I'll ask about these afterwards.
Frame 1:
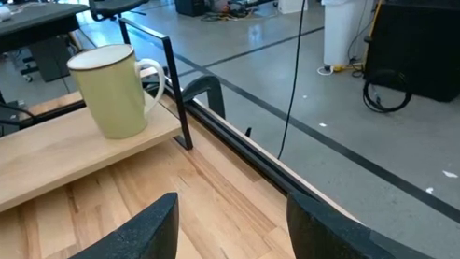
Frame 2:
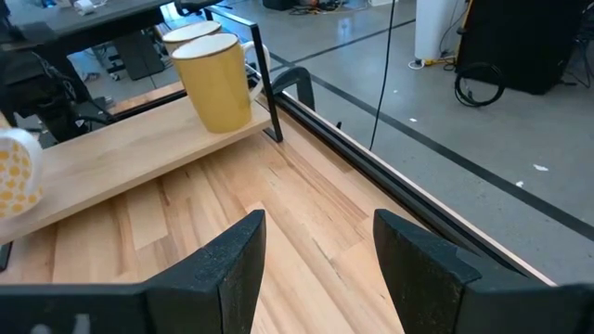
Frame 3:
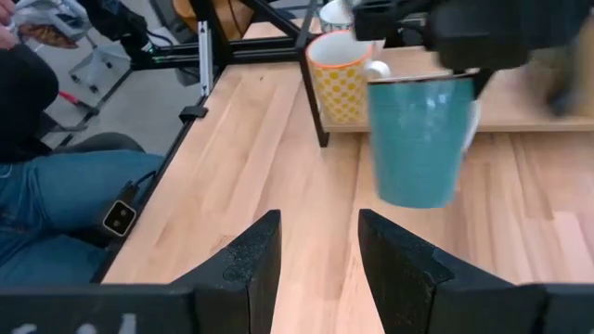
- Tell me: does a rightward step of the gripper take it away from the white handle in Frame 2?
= Yes
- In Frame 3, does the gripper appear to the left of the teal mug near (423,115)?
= Yes
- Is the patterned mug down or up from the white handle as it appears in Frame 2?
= down
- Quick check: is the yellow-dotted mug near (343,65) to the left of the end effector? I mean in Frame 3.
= No
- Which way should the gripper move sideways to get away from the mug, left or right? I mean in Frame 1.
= right
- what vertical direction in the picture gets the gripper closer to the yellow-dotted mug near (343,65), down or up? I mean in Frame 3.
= up
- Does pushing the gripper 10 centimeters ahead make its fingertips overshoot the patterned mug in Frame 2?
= No
